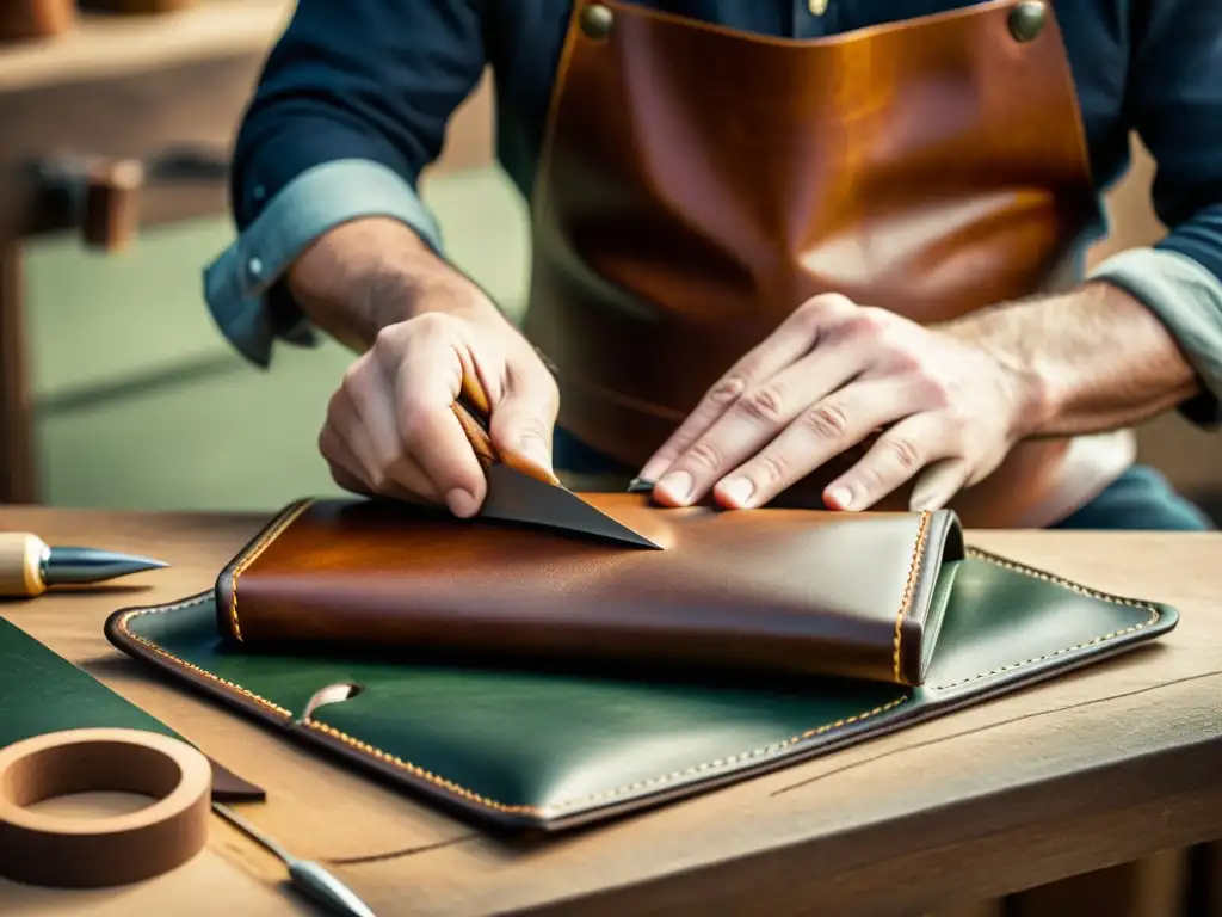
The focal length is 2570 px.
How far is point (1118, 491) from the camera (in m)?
1.45
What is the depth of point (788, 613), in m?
0.95
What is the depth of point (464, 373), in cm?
111.8
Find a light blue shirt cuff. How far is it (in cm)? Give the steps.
Location: (295, 235)
Edge pixels: (214, 315), (390, 168)
Apparent size = sqrt((390 - 214)^2 + (315 - 168)^2) = 229 px
Physical size ≈ 12.3 cm
Depth = focal length * physical size / apparent size = 2570 * 12.3 / 229 = 138.0 cm
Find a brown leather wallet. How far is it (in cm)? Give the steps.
Location: (608, 586)
Edge pixels: (222, 579), (944, 592)
Apparent size = sqrt((944 - 222)^2 + (592 - 579)^2) = 722 px
Physical size ≈ 27.6 cm
Depth = focal length * physical size / apparent size = 2570 * 27.6 / 722 = 98.2 cm
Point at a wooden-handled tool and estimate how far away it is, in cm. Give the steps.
Location: (530, 482)
Edge pixels: (452, 405), (655, 549)
Apparent size = sqrt((655 - 452)^2 + (549 - 405)^2) = 249 px
Physical size ≈ 10.1 cm
Depth = focal length * physical size / apparent size = 2570 * 10.1 / 249 = 104.2 cm
